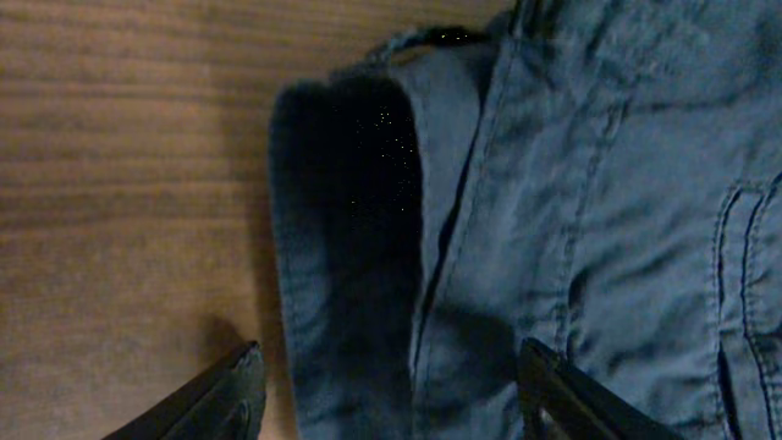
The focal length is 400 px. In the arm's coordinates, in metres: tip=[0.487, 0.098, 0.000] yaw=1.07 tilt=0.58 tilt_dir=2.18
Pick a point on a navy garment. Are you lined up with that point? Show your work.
Navy garment: at (555, 213)
Spot straight below the gripper: (377, 349)
Offset right in the image ≈ 0.038 m
Offset up in the image ≈ 0.036 m
Image right, in the arm's axes = (cos(yaw), sin(yaw)) = (cos(1.07), sin(1.07)) = (0.480, 0.877)
Image up, in the arm's axes = (-sin(yaw), cos(yaw)) = (-0.877, 0.480)
Move = offset right · image right + offset up · image up = 0.038 · (0.480, 0.877) + 0.036 · (-0.877, 0.480) = (-0.013, 0.051) m
Target = tip + move = (0.487, 0.098) + (-0.013, 0.051) = (0.474, 0.149) m
Distance to move = √((-0.013)² + 0.051²) = 0.053 m
Lined up (within 0.02 m)? 0.053 ≥ 0.02, so no
